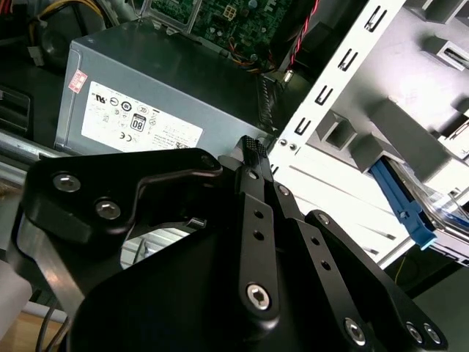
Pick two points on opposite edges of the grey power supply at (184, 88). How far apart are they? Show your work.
Physical size: about 16.1 cm
Opposite edges: (64, 87), (262, 89)
Apparent size = sqrt((262 - 64)^2 + (89 - 87)^2) = 198 px
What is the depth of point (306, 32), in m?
0.160
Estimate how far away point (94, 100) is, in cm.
19.0
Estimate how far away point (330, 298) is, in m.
0.071
